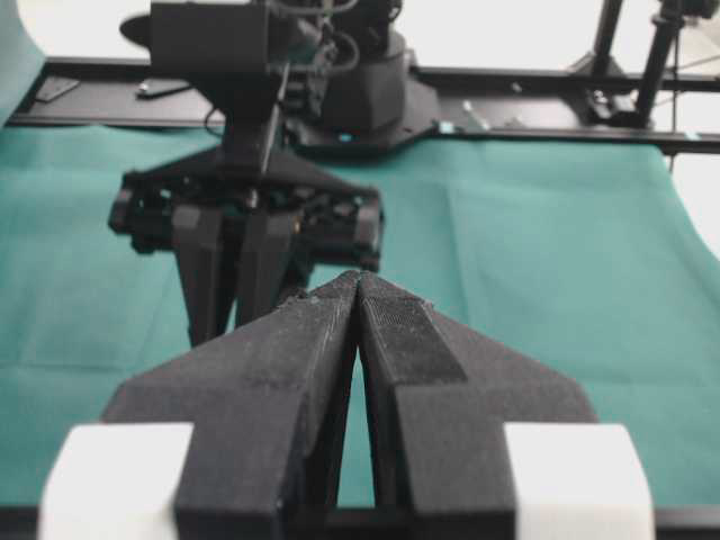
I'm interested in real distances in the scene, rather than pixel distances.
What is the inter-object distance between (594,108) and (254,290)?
59.2 cm

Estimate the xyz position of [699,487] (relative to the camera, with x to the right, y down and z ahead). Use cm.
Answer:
(20.6, 13.0, 41.6)

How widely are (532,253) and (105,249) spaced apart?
34.5cm

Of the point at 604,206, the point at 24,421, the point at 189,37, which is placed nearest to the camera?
the point at 189,37

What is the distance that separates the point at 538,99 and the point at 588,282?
0.32 m

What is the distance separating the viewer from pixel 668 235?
60.5 centimetres

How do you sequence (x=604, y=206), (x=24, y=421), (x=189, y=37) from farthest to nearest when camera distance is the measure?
(x=604, y=206) > (x=24, y=421) > (x=189, y=37)

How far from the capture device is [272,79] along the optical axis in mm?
294

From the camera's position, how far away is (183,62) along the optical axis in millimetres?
280

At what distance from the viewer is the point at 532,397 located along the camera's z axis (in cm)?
6.1

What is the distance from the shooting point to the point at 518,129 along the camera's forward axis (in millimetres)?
733

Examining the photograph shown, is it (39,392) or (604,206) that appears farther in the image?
(604,206)

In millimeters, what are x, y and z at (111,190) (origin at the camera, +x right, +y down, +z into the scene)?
(-209, -66, 635)

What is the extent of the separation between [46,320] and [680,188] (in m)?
0.57

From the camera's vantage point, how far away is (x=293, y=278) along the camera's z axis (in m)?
0.33

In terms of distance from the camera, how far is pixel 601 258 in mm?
578

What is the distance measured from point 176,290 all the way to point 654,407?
343 mm

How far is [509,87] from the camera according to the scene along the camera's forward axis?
0.82m

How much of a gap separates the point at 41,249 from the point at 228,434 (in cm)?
56.8

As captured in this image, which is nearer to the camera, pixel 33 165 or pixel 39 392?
pixel 39 392

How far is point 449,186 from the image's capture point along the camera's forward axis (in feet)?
2.14

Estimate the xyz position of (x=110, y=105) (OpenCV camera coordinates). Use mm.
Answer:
(-250, -169, 756)
